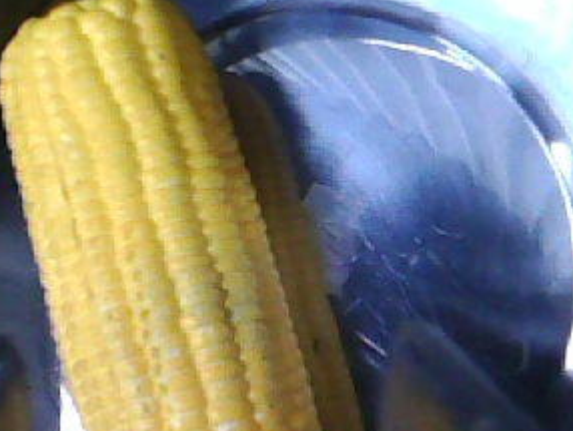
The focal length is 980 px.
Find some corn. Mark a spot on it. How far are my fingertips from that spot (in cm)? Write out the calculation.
Where the fingertips would meet: pixel (199, 401), depth ≈ 11.7 cm
Corn: pixel (143, 217), depth ≈ 18.9 cm
Ahead = object depth - fingertip depth = 18.9 - 11.7 = 7.2 cm
Right of the fingertips ≈ -1.1 cm
Down from the fingertips ≈ -1.6 cm
Distance = sqrt(ahead^2 + right^2 + down^2) = sqrt(7.2^2 + (-1.1)^2 + (-1.6)^2) = 7.5 cm
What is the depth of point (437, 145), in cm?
22.6
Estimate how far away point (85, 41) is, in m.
0.204
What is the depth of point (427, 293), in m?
0.221
